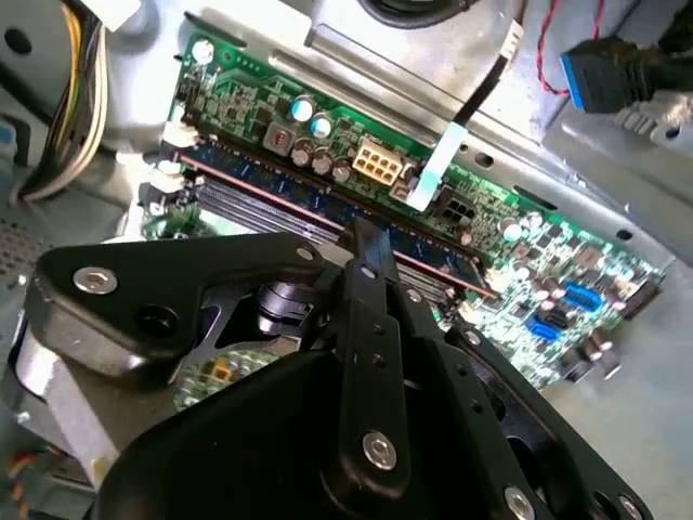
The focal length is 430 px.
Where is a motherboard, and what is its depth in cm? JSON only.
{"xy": [547, 287], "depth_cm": 21.2}
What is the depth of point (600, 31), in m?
0.173
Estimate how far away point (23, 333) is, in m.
0.068
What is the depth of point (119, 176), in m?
0.200
